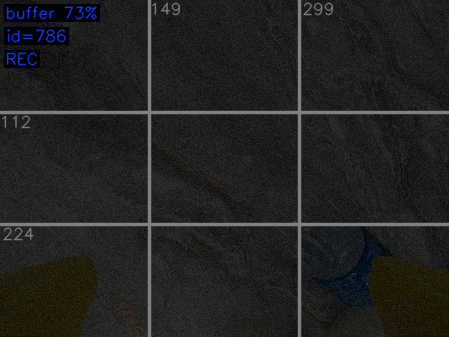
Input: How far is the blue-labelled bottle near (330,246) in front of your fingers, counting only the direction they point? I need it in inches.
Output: 4.4 inches
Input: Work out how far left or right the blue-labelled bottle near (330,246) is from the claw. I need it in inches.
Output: 3.3 inches right
